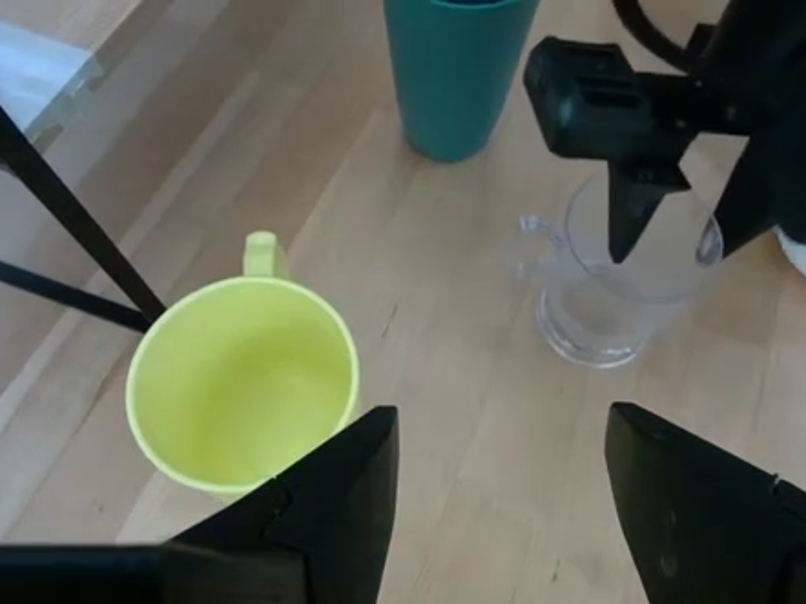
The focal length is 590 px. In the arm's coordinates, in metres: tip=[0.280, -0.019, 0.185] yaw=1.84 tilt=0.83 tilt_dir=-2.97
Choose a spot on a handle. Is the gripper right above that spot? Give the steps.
Handle: at (263, 261)
Spot straight below the gripper: (421, 561)
Gap right in the picture ~ -0.075 m
Gap up in the picture ~ 0.112 m
Picture right, in the arm's axes = (cos(yaw), sin(yaw)) = (cos(1.84), sin(1.84)) = (-0.266, 0.964)
Picture up, in the arm's axes = (-sin(yaw), cos(yaw)) = (-0.964, -0.266)
Move = gap right * picture right + gap up * picture up = -0.075 * (-0.266, 0.964) + 0.112 * (-0.964, -0.266) = (-0.088, -0.102) m
New position = tip + move = (0.280, -0.019) + (-0.088, -0.102) = (0.192, -0.121) m
Length of the move = sqrt((-0.088)**2 + (-0.102)**2) = 0.135 m
Lined up (within 0.02 m)? 0.135 >= 0.02, so no
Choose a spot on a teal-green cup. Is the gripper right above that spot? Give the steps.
Teal-green cup: at (454, 39)
Spot straight below the gripper: (421, 561)
Gap right in the picture ~ 0.006 m
Gap up in the picture ~ 0.220 m
Picture right, in the arm's axes = (cos(yaw), sin(yaw)) = (cos(1.84), sin(1.84)) = (-0.266, 0.964)
Picture up, in the arm's axes = (-sin(yaw), cos(yaw)) = (-0.964, -0.266)
Move = gap right * picture right + gap up * picture up = 0.006 * (-0.266, 0.964) + 0.220 * (-0.964, -0.266) = (-0.214, -0.053) m
New position = tip + move = (0.280, -0.019) + (-0.214, -0.053) = (0.066, -0.072) m
Length of the move = sqrt((-0.214)**2 + (-0.053)**2) = 0.220 m
Lined up (within 0.02 m)? 0.220 >= 0.02, so no
